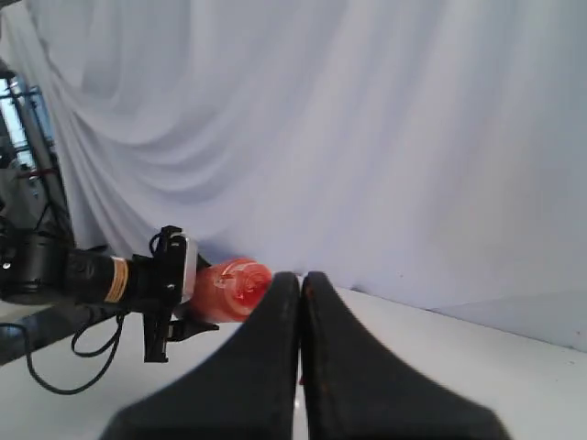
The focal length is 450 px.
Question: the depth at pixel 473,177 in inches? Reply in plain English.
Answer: 29 in from the camera.

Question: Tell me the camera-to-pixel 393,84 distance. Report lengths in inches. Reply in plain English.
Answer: Maybe 30 in.

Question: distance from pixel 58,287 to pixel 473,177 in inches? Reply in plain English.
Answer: That's roughly 24 in.

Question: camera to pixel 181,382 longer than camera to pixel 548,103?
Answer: No

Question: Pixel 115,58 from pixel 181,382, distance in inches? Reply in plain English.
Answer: That's roughly 47 in.

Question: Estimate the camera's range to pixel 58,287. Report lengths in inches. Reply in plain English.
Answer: Roughly 14 in from the viewpoint.

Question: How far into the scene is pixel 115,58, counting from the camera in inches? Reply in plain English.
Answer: Roughly 44 in.

